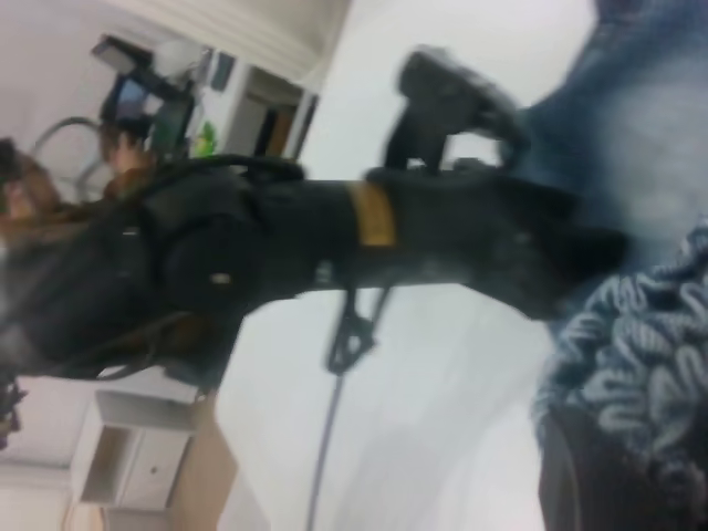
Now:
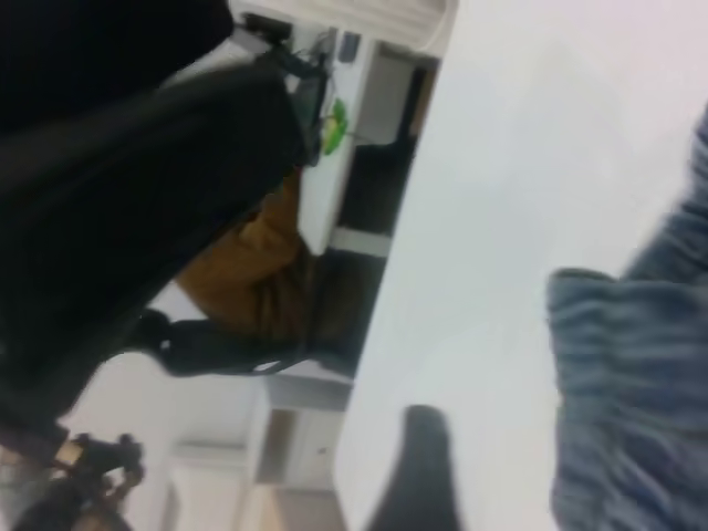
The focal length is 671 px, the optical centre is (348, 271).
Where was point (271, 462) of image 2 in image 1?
[99, 482]
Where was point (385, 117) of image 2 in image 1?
[239, 147]
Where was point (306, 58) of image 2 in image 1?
[173, 82]
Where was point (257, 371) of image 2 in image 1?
[101, 376]
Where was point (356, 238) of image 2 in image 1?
hidden
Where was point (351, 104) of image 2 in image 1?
[221, 127]
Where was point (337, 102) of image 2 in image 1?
[207, 124]
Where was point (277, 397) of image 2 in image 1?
[109, 414]
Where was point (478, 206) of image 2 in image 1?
hidden
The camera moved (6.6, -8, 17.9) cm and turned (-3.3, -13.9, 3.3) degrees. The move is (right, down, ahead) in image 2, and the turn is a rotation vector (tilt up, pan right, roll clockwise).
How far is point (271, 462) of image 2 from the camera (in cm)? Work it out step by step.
Same point in image 1: (99, 482)
Lens distortion: small
With the camera's turn undone = (99, 482) rotated by (3.3, 13.9, -3.3) degrees = (285, 438)
Shift in y = 438 - 462 = -24 px
Pixels from centre = 438 - 271 = 167 px
Depth = (focal length * move down - pixels from centre * move ahead) / shift = (671 * (-8) - 167 * 17.9) / (-24) = (-5368 - 2989.3) / (-24) = -8357.3 / (-24) = 348.2 cm
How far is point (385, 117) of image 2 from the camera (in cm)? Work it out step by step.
Same point in image 1: (239, 147)
Lens distortion: small
With the camera's turn undone = (239, 147) rotated by (3.3, 13.9, -3.3) degrees = (394, 110)
Shift in x = 394 - 385 = 9 px, too small to triangulate
Depth by eye ≈ 344.2 cm
